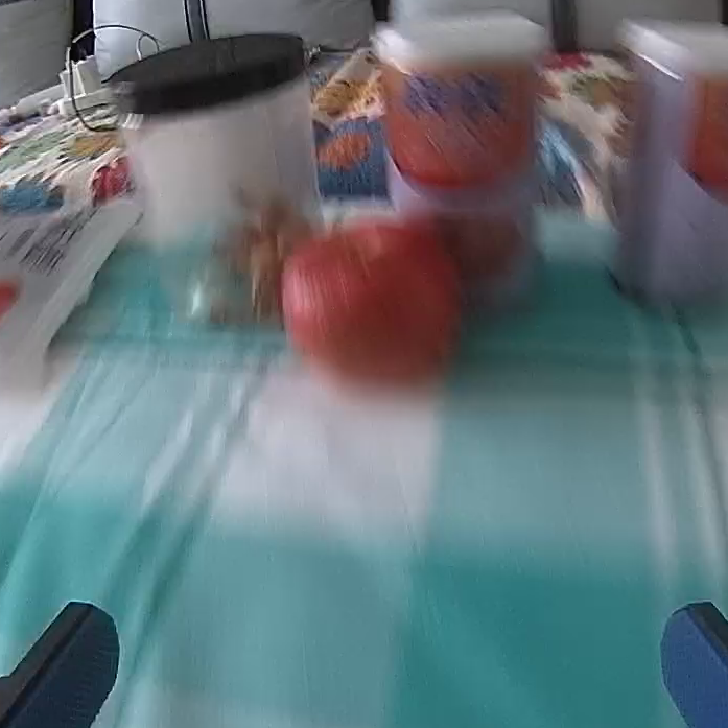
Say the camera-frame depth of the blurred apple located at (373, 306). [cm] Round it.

Roughly 21 cm

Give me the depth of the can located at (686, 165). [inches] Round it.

Roughly 8 in

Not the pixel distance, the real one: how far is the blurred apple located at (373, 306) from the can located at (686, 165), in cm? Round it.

Roughly 13 cm

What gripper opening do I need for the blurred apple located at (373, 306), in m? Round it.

Roughly 0.07 m

